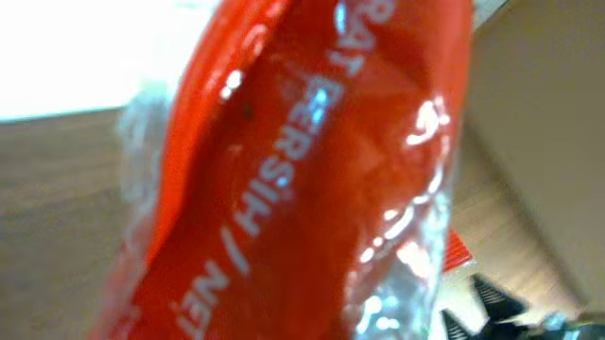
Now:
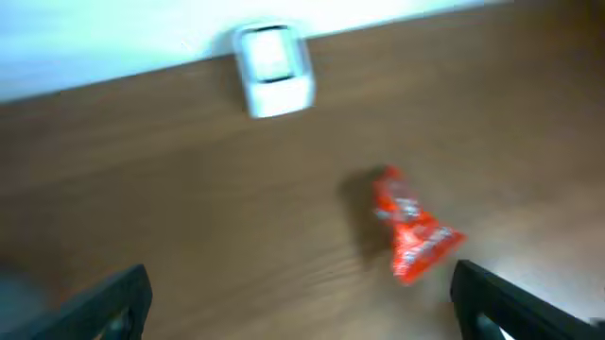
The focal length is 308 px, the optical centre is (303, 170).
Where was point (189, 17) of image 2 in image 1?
[136, 71]
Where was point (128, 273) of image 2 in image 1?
on the gripper
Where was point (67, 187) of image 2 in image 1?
out of view
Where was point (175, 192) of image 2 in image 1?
[109, 230]
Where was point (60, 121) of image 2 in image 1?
out of view
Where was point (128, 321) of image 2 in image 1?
on the gripper
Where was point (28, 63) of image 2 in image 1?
out of view
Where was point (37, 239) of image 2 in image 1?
out of view
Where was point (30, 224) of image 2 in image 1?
out of view
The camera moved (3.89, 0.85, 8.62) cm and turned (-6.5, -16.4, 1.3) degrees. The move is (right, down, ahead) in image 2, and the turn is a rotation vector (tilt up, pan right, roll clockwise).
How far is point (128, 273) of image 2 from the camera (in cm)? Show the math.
Same point in image 1: it moves with the camera, so can't triangulate
Depth ≈ 8.4 cm
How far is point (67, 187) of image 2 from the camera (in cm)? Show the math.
Same point in image 1: out of view, so can't triangulate
Depth ≈ 44.0 cm
